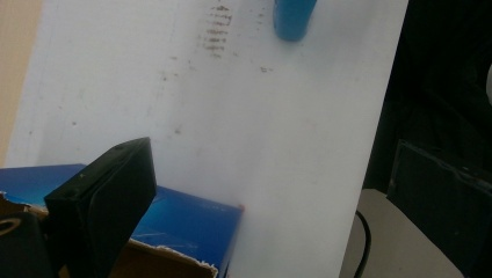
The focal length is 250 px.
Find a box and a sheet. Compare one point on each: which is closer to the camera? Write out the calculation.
Box: pixel (187, 224), depth ≈ 24.1 cm
Sheet: pixel (290, 144), depth ≈ 33.4 cm
Compare the depths: 24.1 < 33.4
Answer: box
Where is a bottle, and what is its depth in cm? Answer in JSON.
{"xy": [296, 17], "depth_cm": 27.3}
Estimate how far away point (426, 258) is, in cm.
94.0
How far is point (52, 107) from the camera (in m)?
0.363
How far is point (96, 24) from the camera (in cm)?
36.0
